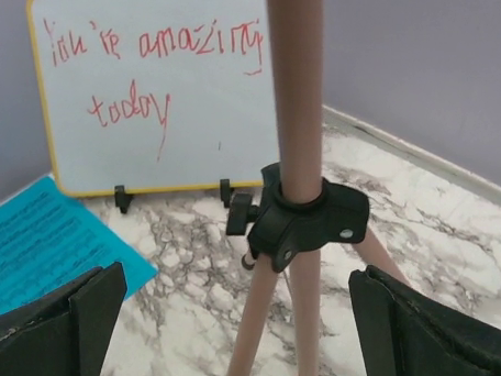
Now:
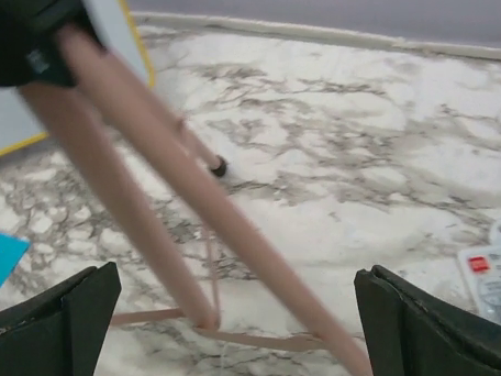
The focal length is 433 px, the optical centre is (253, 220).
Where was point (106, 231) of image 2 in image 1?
[217, 285]
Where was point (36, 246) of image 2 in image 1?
[162, 276]
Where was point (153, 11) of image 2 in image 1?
hidden
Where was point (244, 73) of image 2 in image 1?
[371, 186]
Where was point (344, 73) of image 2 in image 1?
[460, 217]
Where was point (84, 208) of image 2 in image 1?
[206, 258]
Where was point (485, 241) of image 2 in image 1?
out of view
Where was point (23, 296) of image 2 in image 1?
[140, 313]
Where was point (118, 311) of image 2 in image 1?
[206, 357]
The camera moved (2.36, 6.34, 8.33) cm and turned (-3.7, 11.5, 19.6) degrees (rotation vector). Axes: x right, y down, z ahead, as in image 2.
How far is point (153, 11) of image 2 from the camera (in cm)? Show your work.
Match in image 1: hidden, so can't triangulate
Estimated depth ≈ 65.9 cm
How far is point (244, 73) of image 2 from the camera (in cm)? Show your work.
Match in image 1: (371, 186)
Lens distortion: small
Corrected for the turn = (371, 186) rotated by (3.7, -11.5, -19.6) degrees = (261, 137)
Parallax in y = 137 − 73 = 64 px
Pixels from centre = 137 − 220 = -83 px
Depth = (focal length × move down − pixels from centre × move ahead) / parallax = (433 × 6.34 − (-83) × 8.33) / 64 = (2745.22 − (-691.39)) / 64 = 3436.61 / 64 = 53.7 cm
